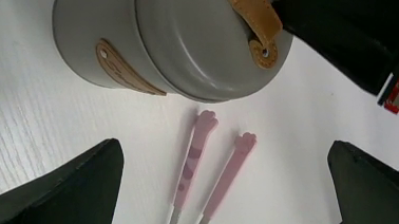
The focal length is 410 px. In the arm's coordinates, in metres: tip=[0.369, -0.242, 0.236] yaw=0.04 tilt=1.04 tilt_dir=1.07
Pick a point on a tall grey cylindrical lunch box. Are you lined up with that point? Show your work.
Tall grey cylindrical lunch box: at (107, 34)
Spot straight below the gripper: (38, 112)
Error right in the image ≈ 0.008 m
Error up in the image ≈ 0.053 m
Image right, in the arm's axes = (cos(yaw), sin(yaw)) = (cos(0.04), sin(0.04)) = (0.999, 0.040)
Image up, in the arm's axes = (-sin(yaw), cos(yaw)) = (-0.040, 0.999)
Move = error right * image right + error up * image up = 0.008 * (0.999, 0.040) + 0.053 * (-0.040, 0.999) = (0.006, 0.053) m
Goal = tip + move = (0.369, -0.242) + (0.006, 0.053) = (0.375, -0.189) m
Length of the move = sqrt(0.006^2 + 0.053^2) = 0.053 m
Lined up (within 0.02 m)? 0.053 >= 0.02, so no
